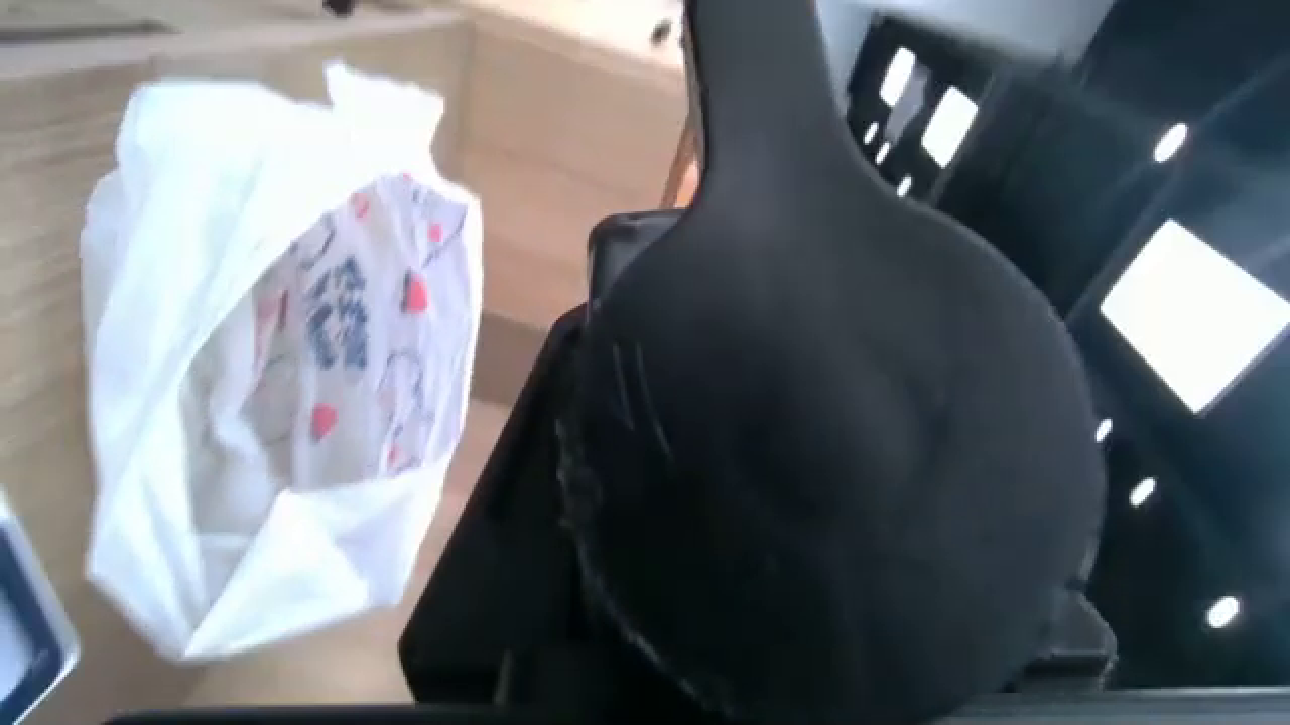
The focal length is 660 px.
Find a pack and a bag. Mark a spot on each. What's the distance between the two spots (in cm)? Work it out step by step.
Pack: pixel (347, 343), depth ≈ 50.7 cm
Bag: pixel (283, 425), depth ≈ 50.8 cm
Difference across the image ≈ 8.2 cm
Depth difference = 50.8 − 50.7 = 0.1 cm
Total distance = √(difference across the image² + depth difference²) = √(8.2² + 0.1²) = 8.2 cm
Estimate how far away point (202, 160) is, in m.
0.280
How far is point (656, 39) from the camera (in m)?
0.768
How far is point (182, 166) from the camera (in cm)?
28.0
